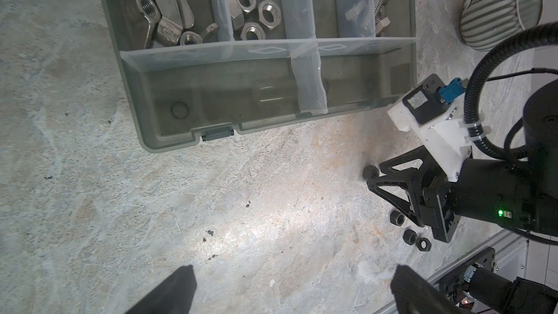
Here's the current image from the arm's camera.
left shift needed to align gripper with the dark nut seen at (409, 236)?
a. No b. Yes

a

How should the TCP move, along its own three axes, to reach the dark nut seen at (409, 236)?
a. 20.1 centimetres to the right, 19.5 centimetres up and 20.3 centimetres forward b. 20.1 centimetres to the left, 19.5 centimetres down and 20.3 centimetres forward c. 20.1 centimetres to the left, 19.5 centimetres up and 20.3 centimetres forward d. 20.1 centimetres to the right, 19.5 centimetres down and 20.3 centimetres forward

d

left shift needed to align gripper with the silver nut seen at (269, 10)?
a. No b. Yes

b

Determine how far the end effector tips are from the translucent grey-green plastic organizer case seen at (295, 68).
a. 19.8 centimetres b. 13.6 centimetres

a

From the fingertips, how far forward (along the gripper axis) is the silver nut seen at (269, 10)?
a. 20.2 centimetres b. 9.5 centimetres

a

